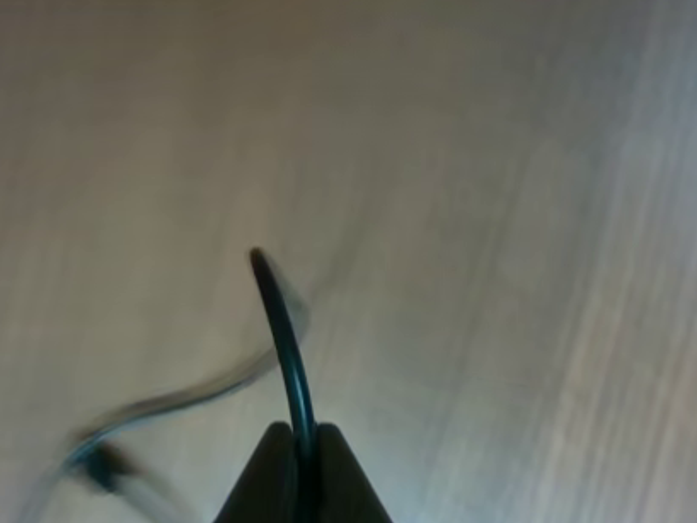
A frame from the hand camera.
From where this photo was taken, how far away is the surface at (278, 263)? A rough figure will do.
0.23 meters
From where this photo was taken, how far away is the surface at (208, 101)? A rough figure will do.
0.23 meters
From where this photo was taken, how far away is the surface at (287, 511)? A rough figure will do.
0.07 meters
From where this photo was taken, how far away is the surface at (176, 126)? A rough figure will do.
0.24 meters
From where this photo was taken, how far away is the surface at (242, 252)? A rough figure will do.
0.23 meters
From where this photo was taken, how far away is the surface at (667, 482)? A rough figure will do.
0.20 meters
